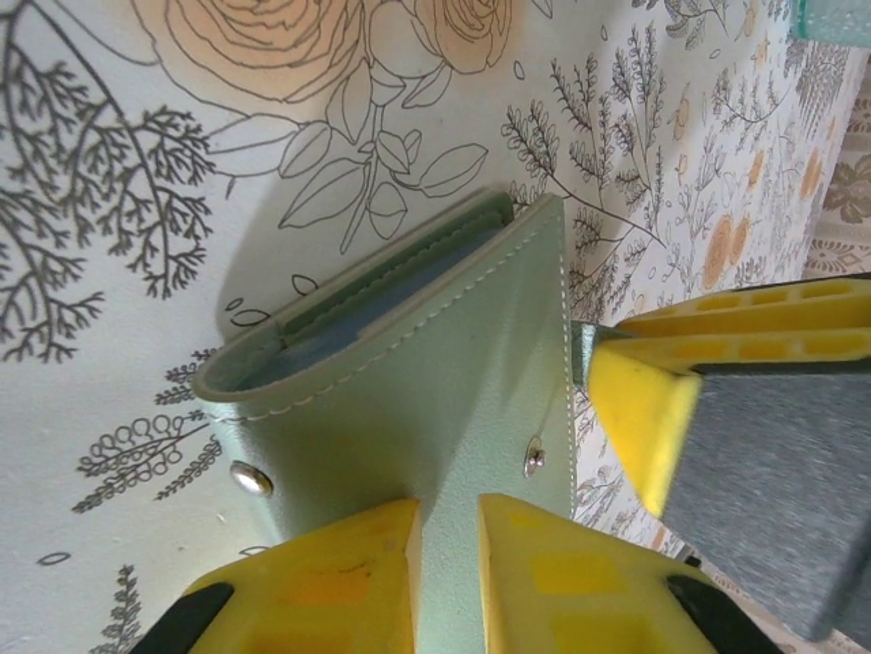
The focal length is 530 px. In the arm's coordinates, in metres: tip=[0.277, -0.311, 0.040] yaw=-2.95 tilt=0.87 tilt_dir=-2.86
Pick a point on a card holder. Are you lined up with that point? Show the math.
Card holder: at (413, 380)
Going straight down, the gripper lands at: (426, 508)
Error right in the picture: about -0.002 m
Error up in the picture: about 0.027 m
Picture right, in the arm's axes = (cos(yaw), sin(yaw)) = (cos(-2.95), sin(-2.95)) = (-0.982, -0.190)
Picture up, in the arm's axes = (-sin(yaw), cos(yaw)) = (0.190, -0.982)
Move = error right * picture right + error up * picture up = -0.002 * (-0.982, -0.190) + 0.027 * (0.190, -0.982) = (0.007, -0.026) m
Goal = tip + move = (0.277, -0.311) + (0.007, -0.026) = (0.284, -0.337) m
Distance to move = sqrt(0.007^2 + (-0.026)^2) = 0.027 m
Lined up (within 0.02 m)? 0.027 >= 0.02, so no
